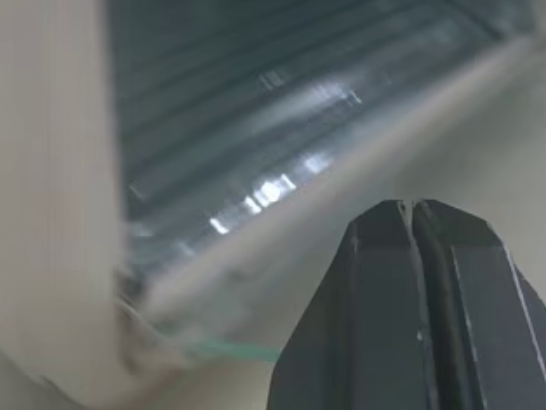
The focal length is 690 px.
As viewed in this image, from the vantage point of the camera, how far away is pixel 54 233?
0.14 m

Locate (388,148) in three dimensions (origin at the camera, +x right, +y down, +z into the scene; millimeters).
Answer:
(40, -20, 233)

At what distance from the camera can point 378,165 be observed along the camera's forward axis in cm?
23.2

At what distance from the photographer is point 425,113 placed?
0.25 m

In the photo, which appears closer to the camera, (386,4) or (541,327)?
(541,327)

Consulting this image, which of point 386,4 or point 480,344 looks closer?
point 480,344

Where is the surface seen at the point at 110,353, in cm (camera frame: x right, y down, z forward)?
(-3.6, 3.3, 15.9)

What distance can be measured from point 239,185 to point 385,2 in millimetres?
162

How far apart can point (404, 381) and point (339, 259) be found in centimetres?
1.9

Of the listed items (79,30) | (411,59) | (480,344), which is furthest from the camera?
(411,59)

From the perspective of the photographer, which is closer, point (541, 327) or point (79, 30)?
point (541, 327)

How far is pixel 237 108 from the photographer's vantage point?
253 millimetres

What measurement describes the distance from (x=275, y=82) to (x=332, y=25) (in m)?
0.06

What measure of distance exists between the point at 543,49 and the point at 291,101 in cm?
14.9

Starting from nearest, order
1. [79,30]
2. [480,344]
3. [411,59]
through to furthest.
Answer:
[480,344] → [79,30] → [411,59]

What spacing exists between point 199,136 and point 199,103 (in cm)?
2.2

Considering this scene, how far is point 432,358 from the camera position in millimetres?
64

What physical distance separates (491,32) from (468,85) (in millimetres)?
60

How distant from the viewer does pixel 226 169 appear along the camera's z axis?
0.22 meters

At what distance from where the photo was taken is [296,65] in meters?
0.28

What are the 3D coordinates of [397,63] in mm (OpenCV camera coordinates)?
(53, -60, 286)

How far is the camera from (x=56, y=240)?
13.7 cm

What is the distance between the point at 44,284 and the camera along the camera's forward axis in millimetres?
148
